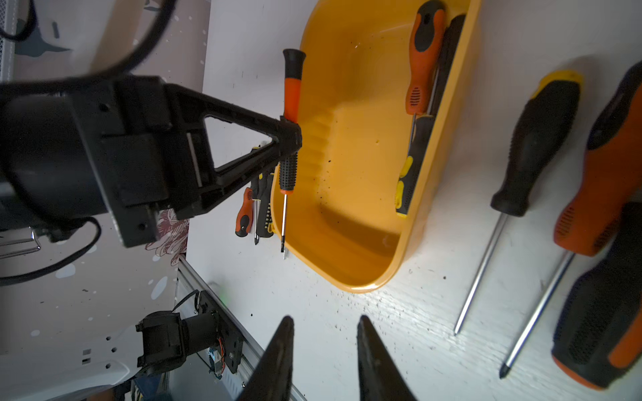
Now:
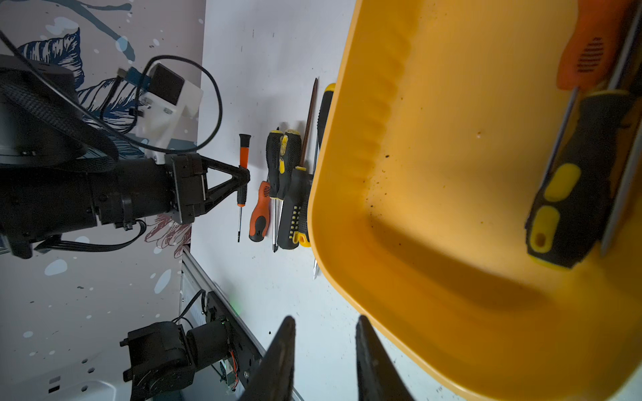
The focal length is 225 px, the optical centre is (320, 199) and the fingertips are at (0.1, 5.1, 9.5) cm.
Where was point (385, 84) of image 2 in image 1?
[326, 113]
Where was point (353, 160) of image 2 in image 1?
[307, 164]
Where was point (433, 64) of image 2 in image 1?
[354, 100]
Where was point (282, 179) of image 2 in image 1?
[261, 184]
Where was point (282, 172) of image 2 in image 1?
[260, 179]
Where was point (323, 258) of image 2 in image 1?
[288, 237]
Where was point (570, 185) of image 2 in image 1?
[408, 168]
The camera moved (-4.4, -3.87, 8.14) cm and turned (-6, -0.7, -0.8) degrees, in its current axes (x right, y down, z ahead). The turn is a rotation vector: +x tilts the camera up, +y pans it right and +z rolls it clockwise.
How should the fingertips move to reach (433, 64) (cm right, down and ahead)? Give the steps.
Match in image 1: (354, 100)
Lens distortion: small
With the camera's turn undone = (354, 100) rotated by (6, 0.7, 0.8) degrees = (360, 71)
Disparity in x = 360 - 433 = -73 px
Pixels from centre = 360 - 320 = 40 px
Depth = (focal length × move right - pixels from centre × move ahead) / disparity = (225 × (-4.4) - 40 × 8.14) / (-73) = (-990 - 325.6) / (-73) = -1315.6 / (-73) = 18.0 cm
Right of the camera ≈ 9.0 cm
Down from the camera ≈ -10.0 cm
From the fingertips = (right, down, depth) - fingertips = (9.0, -10.0, 18.0) - (0.1, 5.1, 9.5) = (8.9, -15.1, 8.5) cm
Between the fingers? no
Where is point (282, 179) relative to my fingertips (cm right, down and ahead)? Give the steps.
Match in image 1: (261, 184)
Lens distortion: small
With the camera's turn undone = (261, 184) rotated by (6, 0.7, 0.8) degrees = (264, 159)
Disparity in y = 159 - 179 = -20 px
Pixels from centre = 159 - 199 = -40 px
Depth = (focal length × move down - pixels from centre × move ahead) / disparity = (225 × (-3.87) - (-40) × 8.14) / (-20) = (-870.75 - (-325.6)) / (-20) = -545.15 / (-20) = 27.3 cm
Right of the camera ≈ -4.6 cm
Down from the camera ≈ -2.2 cm
From the fingertips = (right, down, depth) - fingertips = (-4.6, -2.2, 27.3) - (0.1, 5.1, 9.5) = (-4.7, -7.3, 17.8) cm
Between the fingers? no
